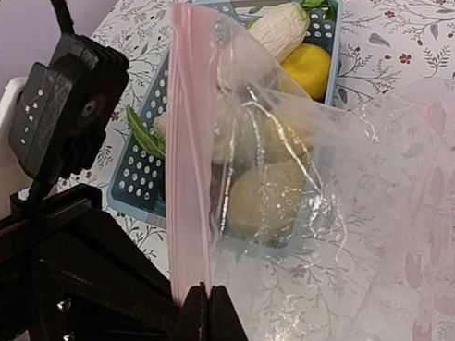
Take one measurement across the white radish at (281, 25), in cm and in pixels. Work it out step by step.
Real size ~ 4.9 cm
Edge pixels: (267, 11), (300, 44)
Size in pixels = sqrt((300 - 267)**2 + (44 - 11)**2) = 47 px
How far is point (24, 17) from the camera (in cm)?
56.6
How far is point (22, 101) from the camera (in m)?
0.098
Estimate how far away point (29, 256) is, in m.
0.101
